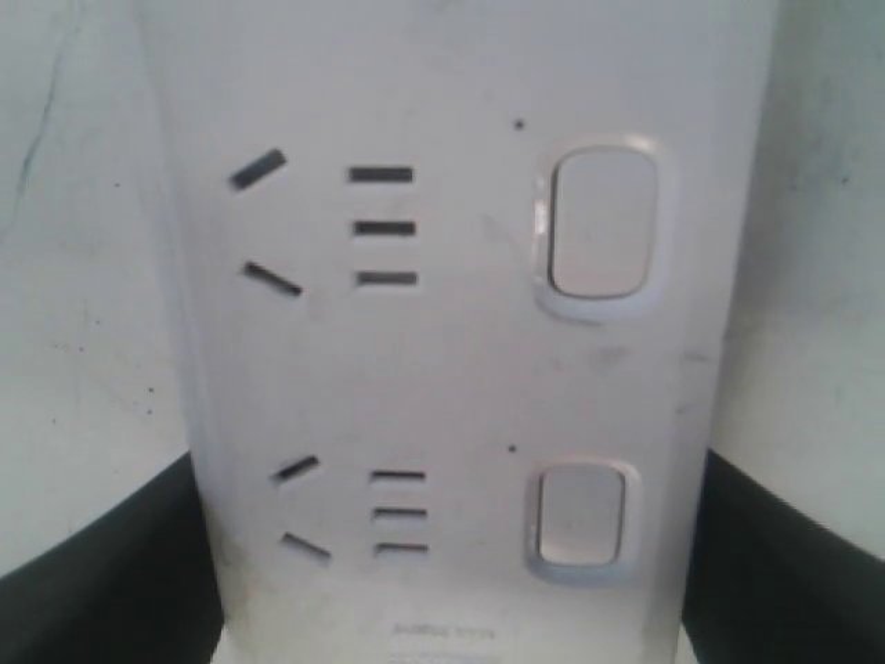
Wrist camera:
- How far are the pincers' tips from the switch at (582, 494), in centimeters? No need to be exact.
= 4
